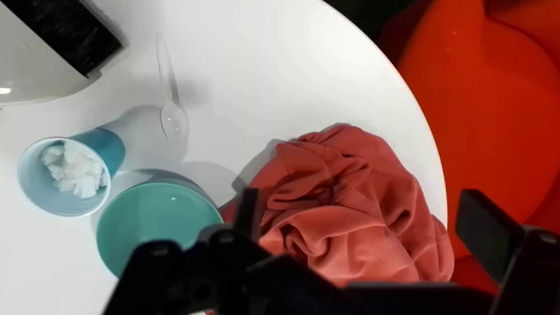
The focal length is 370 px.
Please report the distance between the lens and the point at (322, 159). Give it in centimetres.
51.1
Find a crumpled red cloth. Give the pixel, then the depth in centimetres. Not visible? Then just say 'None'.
(341, 204), 50.1 cm
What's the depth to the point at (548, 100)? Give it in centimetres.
79.0
